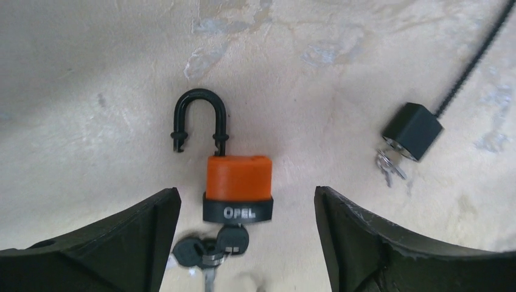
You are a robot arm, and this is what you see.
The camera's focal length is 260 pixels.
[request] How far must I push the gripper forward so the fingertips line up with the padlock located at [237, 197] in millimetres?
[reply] 6
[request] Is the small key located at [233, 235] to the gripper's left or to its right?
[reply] left
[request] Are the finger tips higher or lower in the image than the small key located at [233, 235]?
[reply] higher
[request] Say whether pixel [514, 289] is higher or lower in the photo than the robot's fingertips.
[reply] lower
